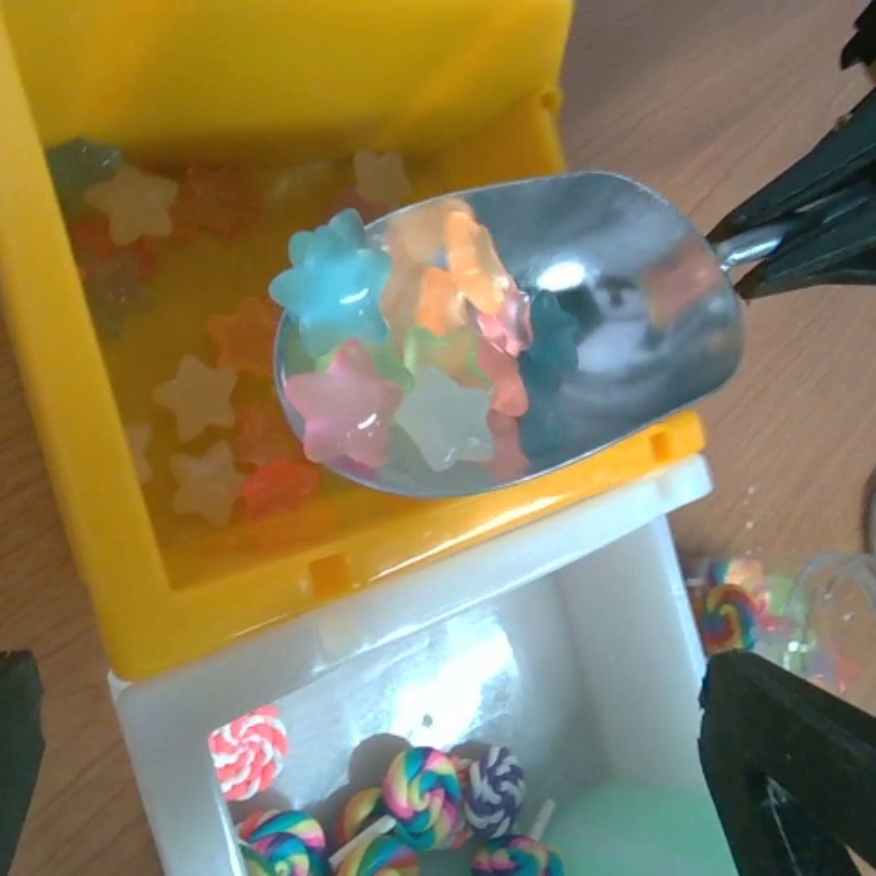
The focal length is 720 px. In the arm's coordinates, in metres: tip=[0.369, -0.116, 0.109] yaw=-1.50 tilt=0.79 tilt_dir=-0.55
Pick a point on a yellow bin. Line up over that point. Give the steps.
Yellow bin: pixel (271, 86)
Going straight down, the gripper lands at: (307, 679)
Offset right in the picture: about 0.004 m
Offset up in the picture: about 0.129 m
Picture right, in the arm's axes = (cos(yaw), sin(yaw)) = (cos(-1.50), sin(-1.50)) = (0.071, -0.997)
Picture up, in the arm's axes = (-sin(yaw), cos(yaw)) = (0.997, 0.071)
Move = offset right * picture right + offset up * picture up = 0.004 * (0.071, -0.997) + 0.129 * (0.997, 0.071) = (0.129, 0.005) m
Target = tip + move = (0.369, -0.116) + (0.129, 0.005) = (0.498, -0.111) m
Length of the move = sqrt(0.129^2 + 0.005^2) = 0.129 m
Lined up before the move (within 0.02 m)? 0.129 >= 0.02, so no
